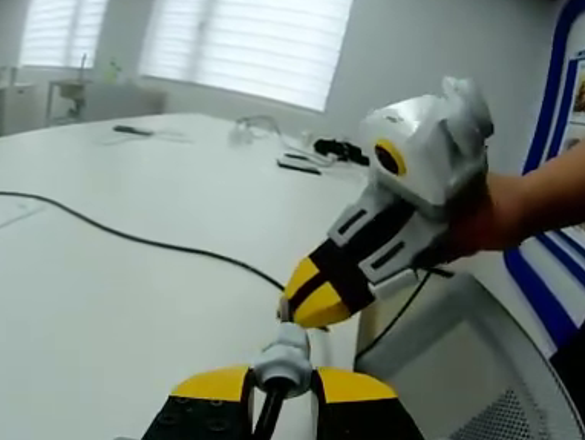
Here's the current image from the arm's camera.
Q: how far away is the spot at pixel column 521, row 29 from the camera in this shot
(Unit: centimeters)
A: about 162.1 cm
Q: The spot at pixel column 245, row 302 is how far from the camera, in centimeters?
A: about 41.8 cm
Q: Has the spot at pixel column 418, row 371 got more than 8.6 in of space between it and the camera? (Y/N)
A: Y
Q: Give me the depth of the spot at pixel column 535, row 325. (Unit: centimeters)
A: about 124.7 cm
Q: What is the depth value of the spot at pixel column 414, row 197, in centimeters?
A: about 21.1 cm
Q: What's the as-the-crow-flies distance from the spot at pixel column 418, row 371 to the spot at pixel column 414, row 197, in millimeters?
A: about 197 mm
